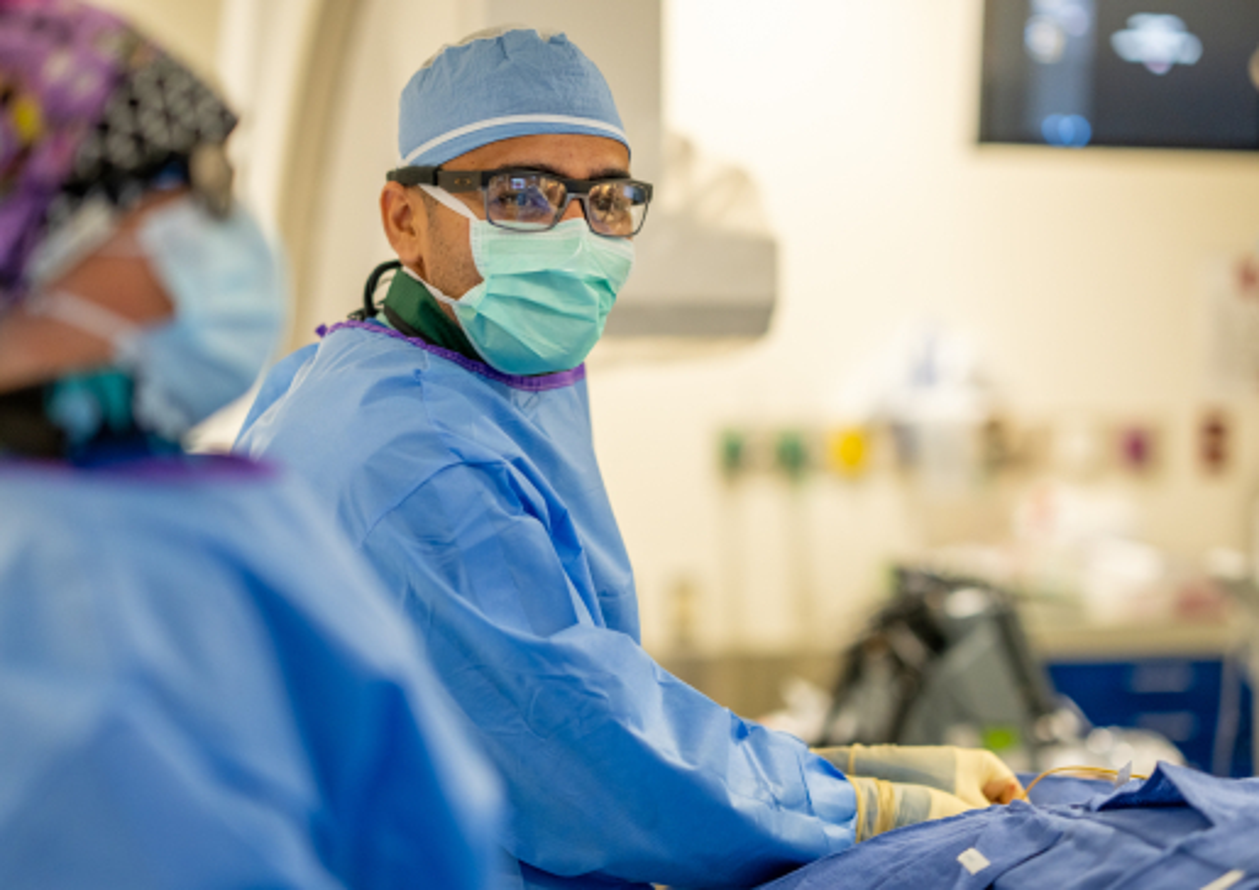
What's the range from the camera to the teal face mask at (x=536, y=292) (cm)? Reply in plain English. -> The z-distance from the camera to the teal face mask at (x=536, y=292) is 121.2 centimetres.
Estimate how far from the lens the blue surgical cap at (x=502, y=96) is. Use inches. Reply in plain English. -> The depth of the blue surgical cap at (x=502, y=96) is 48.3 inches.
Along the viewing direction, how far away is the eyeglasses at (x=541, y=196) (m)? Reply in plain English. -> The range from the camera to the eyeglasses at (x=541, y=196) is 1.217 metres.
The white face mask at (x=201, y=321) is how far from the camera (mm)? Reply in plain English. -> The depth of the white face mask at (x=201, y=321) is 839 millimetres.
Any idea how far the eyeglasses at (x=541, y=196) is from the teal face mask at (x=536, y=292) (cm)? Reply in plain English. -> The eyeglasses at (x=541, y=196) and the teal face mask at (x=536, y=292) are 6.6 centimetres apart.
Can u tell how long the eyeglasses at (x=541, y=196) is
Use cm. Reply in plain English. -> The longest measurement of the eyeglasses at (x=541, y=196) is around 17.9 centimetres.
